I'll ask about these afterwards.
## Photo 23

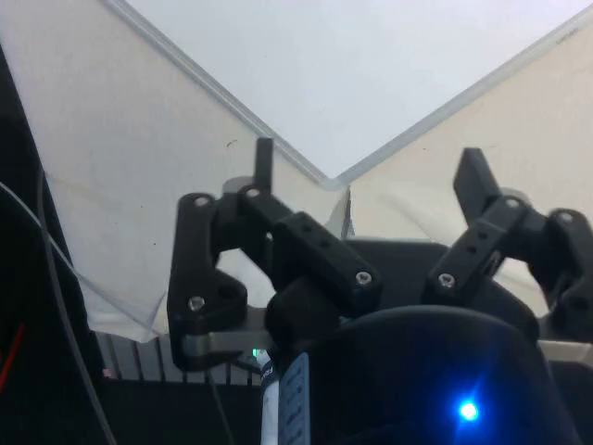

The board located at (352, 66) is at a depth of 57cm.
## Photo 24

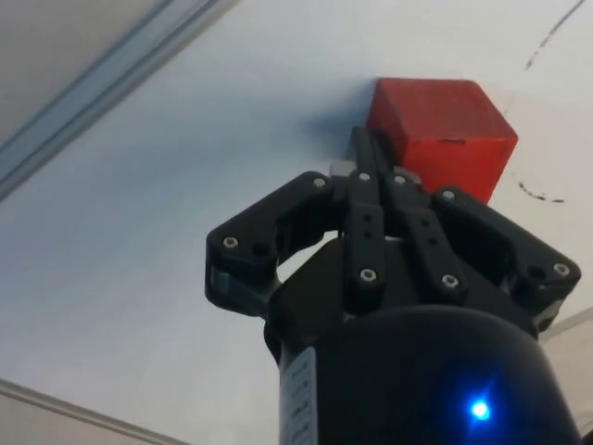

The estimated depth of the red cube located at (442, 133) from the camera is 23cm.
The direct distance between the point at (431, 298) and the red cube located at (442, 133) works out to 11cm.
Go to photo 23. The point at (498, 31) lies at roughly 54cm from the camera.
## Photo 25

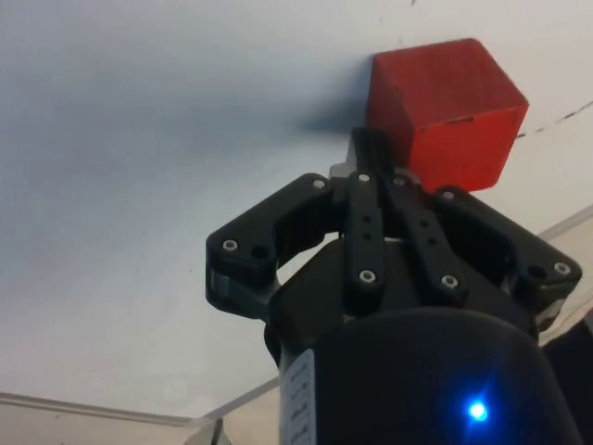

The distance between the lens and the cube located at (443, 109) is 22cm.
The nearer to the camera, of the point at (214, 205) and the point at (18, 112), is the point at (18, 112).
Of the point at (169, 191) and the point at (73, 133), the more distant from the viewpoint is the point at (169, 191).
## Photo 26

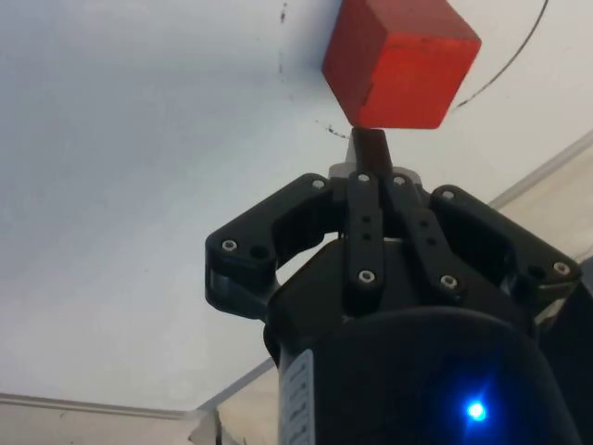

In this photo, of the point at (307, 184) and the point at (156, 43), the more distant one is the point at (156, 43).
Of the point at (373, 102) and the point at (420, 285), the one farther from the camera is the point at (373, 102).
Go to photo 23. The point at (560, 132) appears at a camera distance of 63cm.
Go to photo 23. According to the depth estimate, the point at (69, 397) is 105cm from the camera.
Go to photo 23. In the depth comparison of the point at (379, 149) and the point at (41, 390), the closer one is the point at (379, 149).
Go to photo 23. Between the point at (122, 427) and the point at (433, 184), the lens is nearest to the point at (433, 184).
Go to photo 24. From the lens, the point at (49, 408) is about 44cm away.
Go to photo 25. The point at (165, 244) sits 33cm from the camera.
